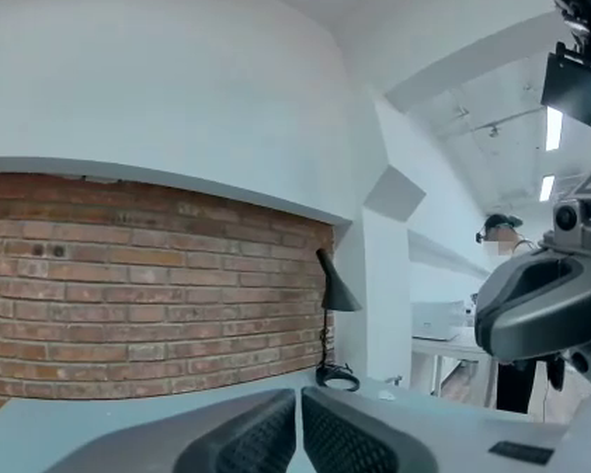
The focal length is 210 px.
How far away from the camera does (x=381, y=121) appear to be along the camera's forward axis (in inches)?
35.89

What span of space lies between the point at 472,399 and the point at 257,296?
1422 mm

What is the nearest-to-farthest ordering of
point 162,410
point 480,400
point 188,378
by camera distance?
point 162,410 < point 188,378 < point 480,400

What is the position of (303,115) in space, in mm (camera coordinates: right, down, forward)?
(36, -537, 915)

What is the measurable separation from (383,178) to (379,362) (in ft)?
2.65

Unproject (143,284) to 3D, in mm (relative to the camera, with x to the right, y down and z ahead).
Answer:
(-452, 124, 543)

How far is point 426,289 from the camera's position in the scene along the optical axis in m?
1.70

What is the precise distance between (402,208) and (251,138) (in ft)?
2.60

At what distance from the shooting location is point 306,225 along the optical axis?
0.96m

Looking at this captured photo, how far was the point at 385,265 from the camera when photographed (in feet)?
3.09

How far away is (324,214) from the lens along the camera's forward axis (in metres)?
0.88

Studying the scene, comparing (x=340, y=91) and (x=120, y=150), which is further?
(x=340, y=91)

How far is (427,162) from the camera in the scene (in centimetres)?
194.3

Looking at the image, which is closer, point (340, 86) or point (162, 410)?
point (162, 410)

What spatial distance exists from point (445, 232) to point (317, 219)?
1.57 meters

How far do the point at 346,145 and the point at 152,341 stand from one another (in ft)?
3.79

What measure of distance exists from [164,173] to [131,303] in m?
0.39

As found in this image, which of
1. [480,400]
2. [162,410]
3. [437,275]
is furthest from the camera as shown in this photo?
[437,275]

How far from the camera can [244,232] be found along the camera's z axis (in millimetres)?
778

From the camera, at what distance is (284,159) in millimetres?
788

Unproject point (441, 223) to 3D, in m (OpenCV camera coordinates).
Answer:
(1.342, -0.164, 1.770)

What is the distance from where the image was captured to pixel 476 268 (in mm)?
2987

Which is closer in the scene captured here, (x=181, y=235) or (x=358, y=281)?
(x=181, y=235)
